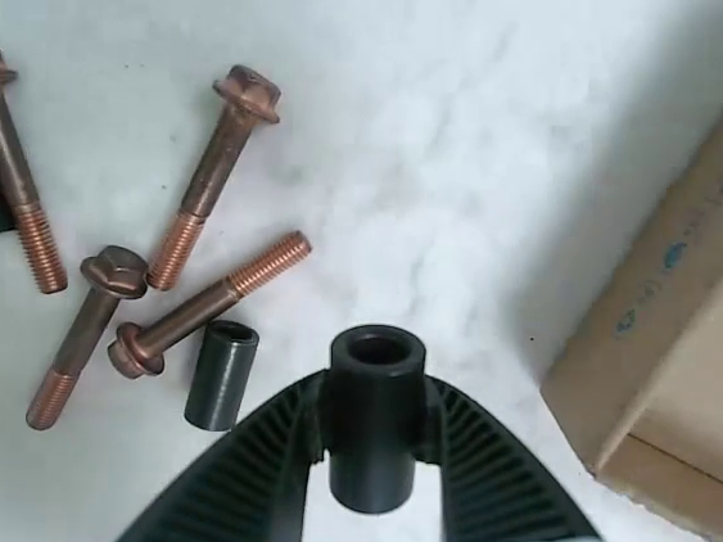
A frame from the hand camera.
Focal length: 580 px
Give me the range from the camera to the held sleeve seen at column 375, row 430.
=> That's 119 millimeters.
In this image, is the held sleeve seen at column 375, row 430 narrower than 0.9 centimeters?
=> nope
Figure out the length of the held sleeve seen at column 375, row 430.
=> Estimated 42 millimeters.
